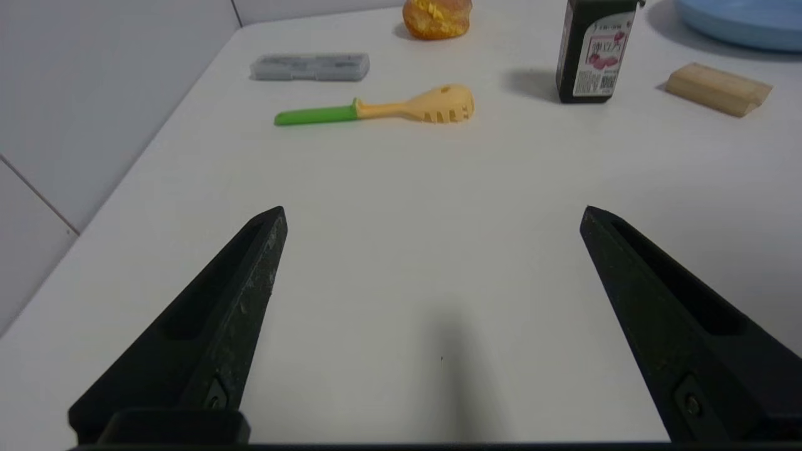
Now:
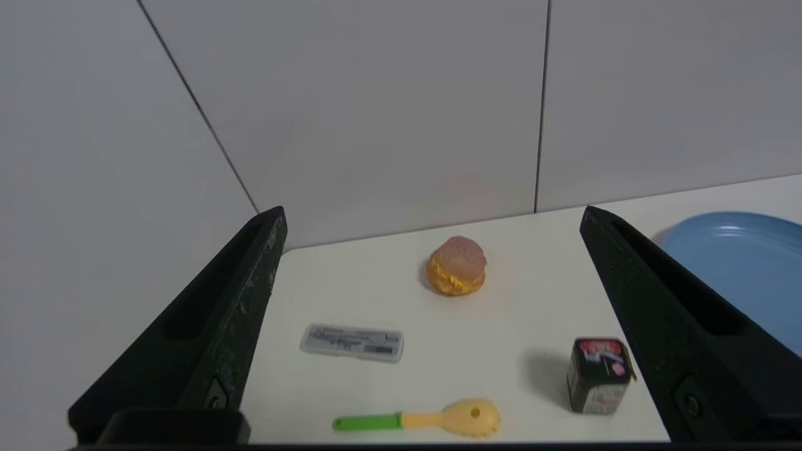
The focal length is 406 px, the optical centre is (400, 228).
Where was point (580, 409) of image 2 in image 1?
[569, 95]
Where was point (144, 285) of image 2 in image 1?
out of view
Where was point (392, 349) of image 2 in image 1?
[355, 64]
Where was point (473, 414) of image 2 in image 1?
[443, 91]
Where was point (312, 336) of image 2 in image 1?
[264, 62]
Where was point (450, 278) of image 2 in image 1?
[428, 7]
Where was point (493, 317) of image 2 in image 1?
[475, 51]
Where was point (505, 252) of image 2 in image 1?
[495, 16]
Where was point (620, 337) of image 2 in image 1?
[621, 57]
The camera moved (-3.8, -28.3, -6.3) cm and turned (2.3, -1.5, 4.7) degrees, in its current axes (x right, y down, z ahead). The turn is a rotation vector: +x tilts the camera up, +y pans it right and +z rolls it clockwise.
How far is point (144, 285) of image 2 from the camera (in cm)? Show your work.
Same point in image 1: out of view, so can't triangulate
Estimated depth ~ 41.8 cm
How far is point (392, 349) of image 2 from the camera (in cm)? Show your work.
Same point in image 1: (355, 64)
Lens distortion: small
Without the rotation = (355, 64) rotated by (-2.3, 1.5, -4.7) degrees = (354, 87)
Parallax in y = 87 - 349 = -262 px
Pixels from centre = 87 - 228 = -141 px
Depth = (focal length * move down - pixels from centre * move ahead) / parallax = (406 * (-28.3) - (-141) * (-6.3)) / (-262) = (-11489.8 - 888.3) / (-262) = -12378.1 / (-262) = 47.2 cm
